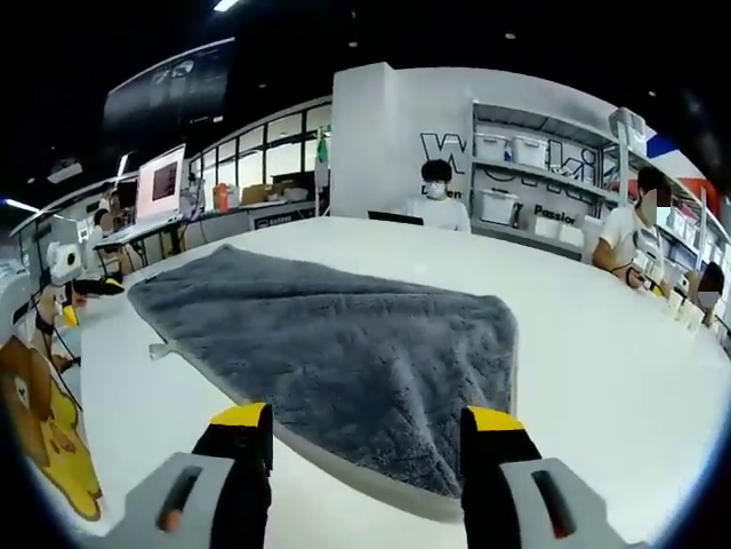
The nearer to the camera, of the spot at (521, 267) and the spot at (310, 193), is the spot at (521, 267).
Seen from the camera, the grey towel at (343, 343) lies at a depth of 24.1 centimetres.
Between the shelves at (536, 172) and the spot at (537, 251), the one closer to the camera is the spot at (537, 251).
The camera is separated from the white wall at (401, 126) by 219.6 centimetres.
Between the spot at (176, 365) and the spot at (400, 165), the one closer to the camera is the spot at (176, 365).
Of the spot at (500, 203) and the spot at (504, 343), the camera is farther from the spot at (500, 203).
